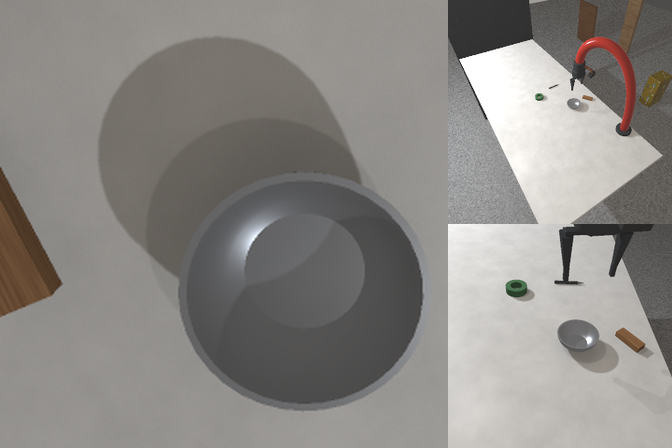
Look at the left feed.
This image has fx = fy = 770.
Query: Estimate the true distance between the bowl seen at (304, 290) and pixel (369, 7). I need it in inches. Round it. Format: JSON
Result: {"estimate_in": 4}
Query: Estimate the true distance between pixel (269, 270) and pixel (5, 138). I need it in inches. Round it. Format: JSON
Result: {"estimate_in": 5}
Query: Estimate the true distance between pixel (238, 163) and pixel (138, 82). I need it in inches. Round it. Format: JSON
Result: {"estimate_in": 2}
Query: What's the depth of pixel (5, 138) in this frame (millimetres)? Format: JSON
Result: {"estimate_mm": 309}
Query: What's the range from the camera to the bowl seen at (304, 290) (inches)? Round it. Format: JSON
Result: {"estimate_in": 12}
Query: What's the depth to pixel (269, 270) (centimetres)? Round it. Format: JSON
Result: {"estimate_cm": 31}
